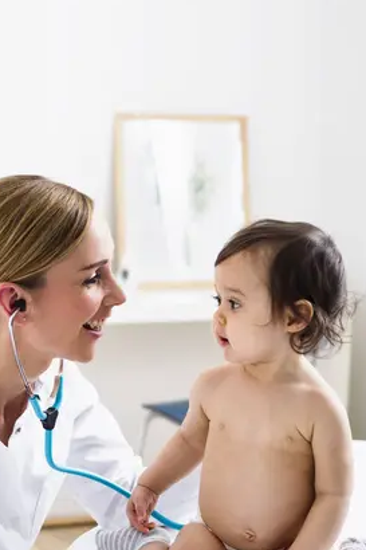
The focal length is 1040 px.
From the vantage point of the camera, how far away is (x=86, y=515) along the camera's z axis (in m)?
3.65

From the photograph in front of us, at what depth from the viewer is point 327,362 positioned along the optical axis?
3493 millimetres

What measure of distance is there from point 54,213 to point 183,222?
7.41ft

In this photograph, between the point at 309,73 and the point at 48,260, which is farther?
the point at 309,73

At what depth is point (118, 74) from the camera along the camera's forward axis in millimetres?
3682

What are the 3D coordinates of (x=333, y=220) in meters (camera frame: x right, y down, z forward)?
(0.56, -0.20, 3.90)

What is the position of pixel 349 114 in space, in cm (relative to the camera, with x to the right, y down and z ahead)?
(60, -58, 377)

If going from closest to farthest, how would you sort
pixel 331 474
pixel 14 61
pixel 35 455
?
pixel 331 474 → pixel 35 455 → pixel 14 61

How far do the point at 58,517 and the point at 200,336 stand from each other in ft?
2.73

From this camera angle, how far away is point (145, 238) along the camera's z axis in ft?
12.0

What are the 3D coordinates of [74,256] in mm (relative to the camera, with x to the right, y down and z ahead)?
(-156, -26, 1487)

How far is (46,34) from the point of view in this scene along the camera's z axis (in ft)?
11.8

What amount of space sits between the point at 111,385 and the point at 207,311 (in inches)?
18.5

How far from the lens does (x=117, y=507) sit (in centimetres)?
173

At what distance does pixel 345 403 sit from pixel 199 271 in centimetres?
70

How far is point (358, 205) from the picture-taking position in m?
3.72

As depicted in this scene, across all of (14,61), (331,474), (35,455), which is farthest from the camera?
(14,61)

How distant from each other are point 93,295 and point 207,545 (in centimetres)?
39

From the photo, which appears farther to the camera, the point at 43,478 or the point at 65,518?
the point at 65,518

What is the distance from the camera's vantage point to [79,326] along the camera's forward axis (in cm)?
150

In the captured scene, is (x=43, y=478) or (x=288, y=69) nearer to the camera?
(x=43, y=478)

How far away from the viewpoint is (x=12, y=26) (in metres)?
3.54

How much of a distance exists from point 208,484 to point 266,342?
221 mm
